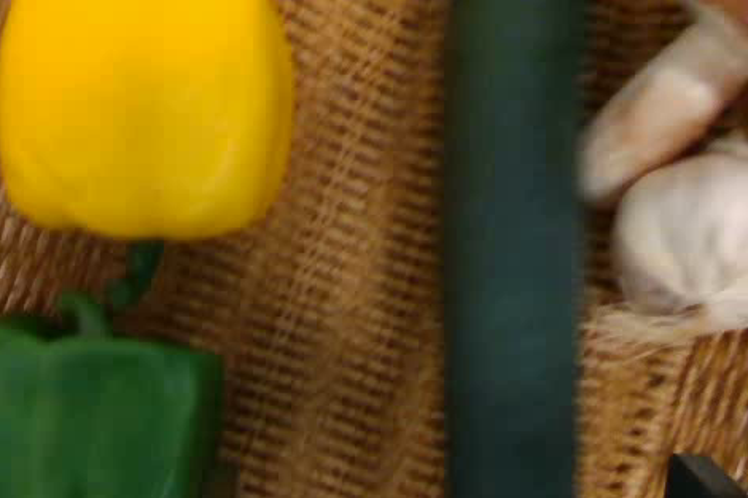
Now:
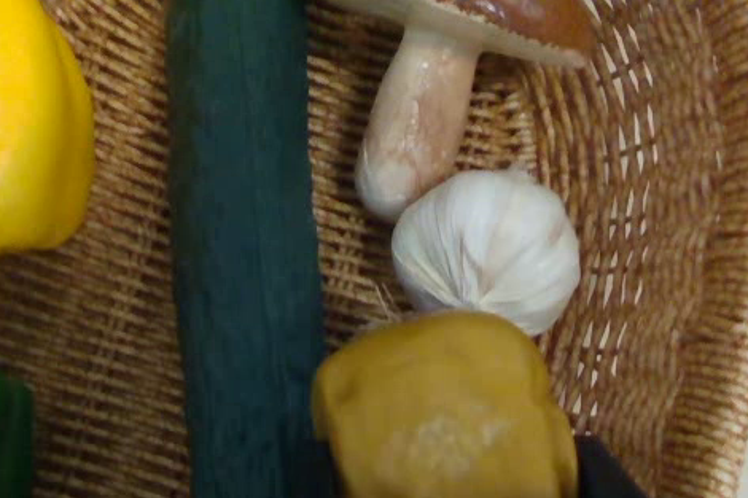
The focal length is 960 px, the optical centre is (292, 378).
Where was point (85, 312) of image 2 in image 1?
[269, 274]
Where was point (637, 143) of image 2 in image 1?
out of view
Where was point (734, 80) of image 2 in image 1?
out of view
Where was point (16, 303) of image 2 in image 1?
[203, 263]
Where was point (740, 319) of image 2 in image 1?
out of view
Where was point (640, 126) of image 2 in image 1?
out of view
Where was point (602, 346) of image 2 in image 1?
out of view
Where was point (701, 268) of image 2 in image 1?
out of view
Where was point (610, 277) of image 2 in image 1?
out of view
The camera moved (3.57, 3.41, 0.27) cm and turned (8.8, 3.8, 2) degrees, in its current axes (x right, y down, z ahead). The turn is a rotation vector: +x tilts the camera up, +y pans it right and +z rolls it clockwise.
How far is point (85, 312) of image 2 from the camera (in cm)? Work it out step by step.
Same point in image 1: (269, 274)
Lens distortion: small
Without the rotation = (269, 274) rotated by (-8.8, -3.8, -2) degrees = (204, 424)
Parallax in x = 204 - 85 = 119 px
Pixels from centre = 204 - 292 = -88 px
Depth = (focal length * move right - pixels from centre * move ahead) / parallax = (960 * 3.57 - (-88) * 0.27) / 119 = (3427.2 - (-23.76)) / 119 = 3450.96 / 119 = 29.0 cm
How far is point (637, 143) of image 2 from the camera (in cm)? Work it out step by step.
Same point in image 1: out of view, so can't triangulate
Estimated depth ≈ 27.0 cm
